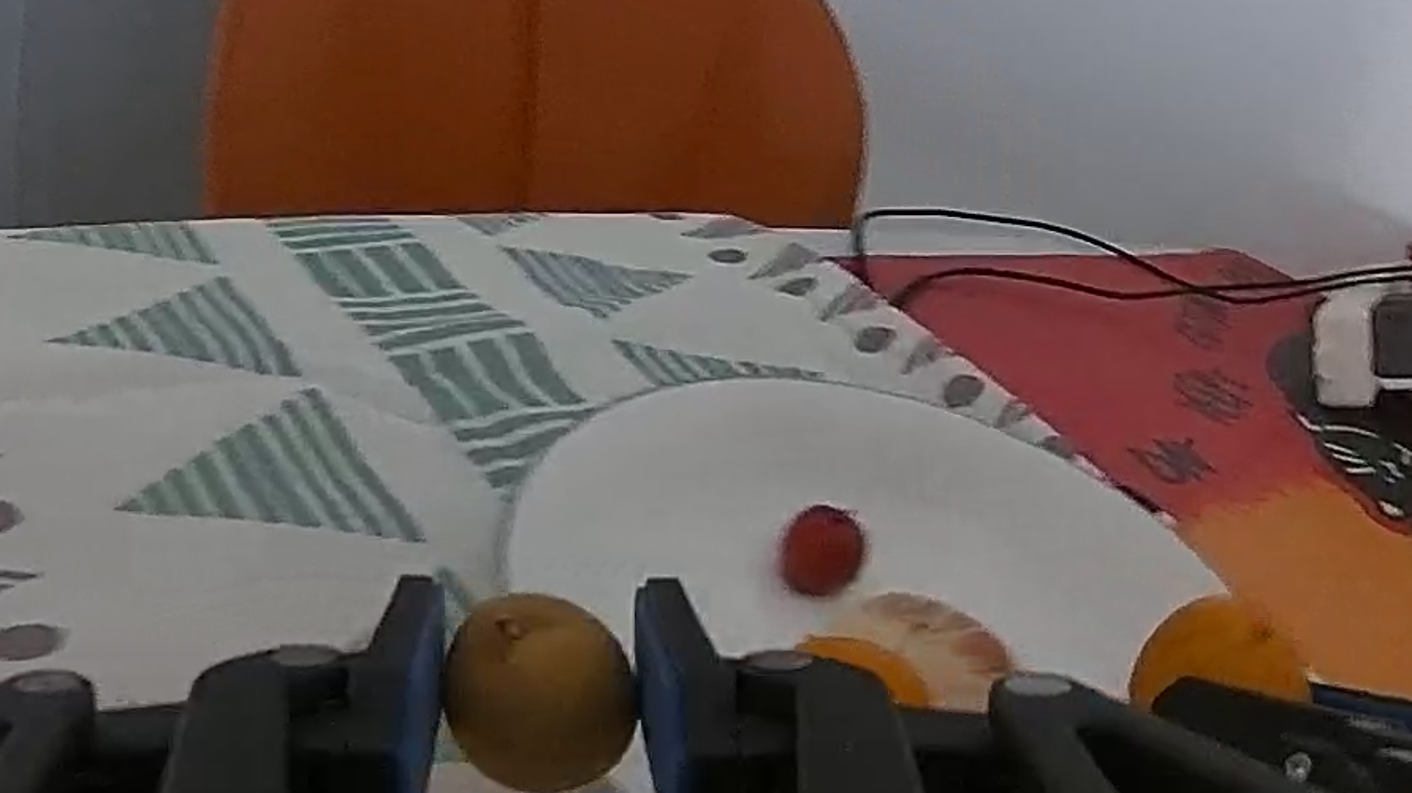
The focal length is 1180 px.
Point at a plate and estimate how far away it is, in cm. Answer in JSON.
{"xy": [686, 481], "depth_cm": 30.7}
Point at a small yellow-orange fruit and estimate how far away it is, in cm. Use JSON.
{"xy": [537, 673], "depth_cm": 12.5}
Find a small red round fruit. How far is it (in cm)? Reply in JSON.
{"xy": [827, 545], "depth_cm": 30.0}
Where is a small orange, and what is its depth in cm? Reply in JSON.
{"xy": [1222, 638], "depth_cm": 19.4}
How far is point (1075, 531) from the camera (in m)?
0.31
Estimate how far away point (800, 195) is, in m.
0.79
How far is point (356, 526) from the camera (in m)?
0.30
